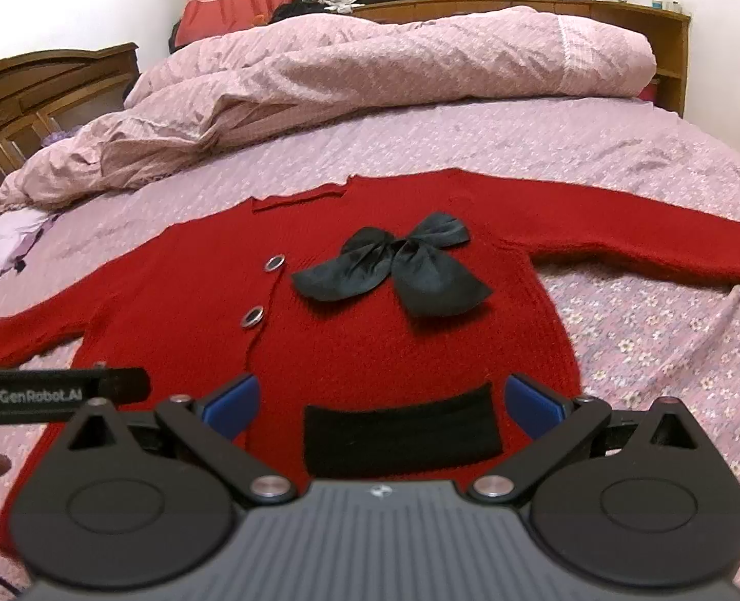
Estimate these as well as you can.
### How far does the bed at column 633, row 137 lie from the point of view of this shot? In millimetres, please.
Approximately 469 millimeters

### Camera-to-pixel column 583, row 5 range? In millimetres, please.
Approximately 1459 millimeters

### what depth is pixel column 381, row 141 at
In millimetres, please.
Approximately 597 millimeters

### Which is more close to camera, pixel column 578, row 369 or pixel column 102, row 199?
Pixel column 578, row 369

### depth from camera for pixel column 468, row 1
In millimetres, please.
Approximately 1767 millimeters

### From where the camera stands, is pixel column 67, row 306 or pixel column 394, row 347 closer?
Pixel column 394, row 347

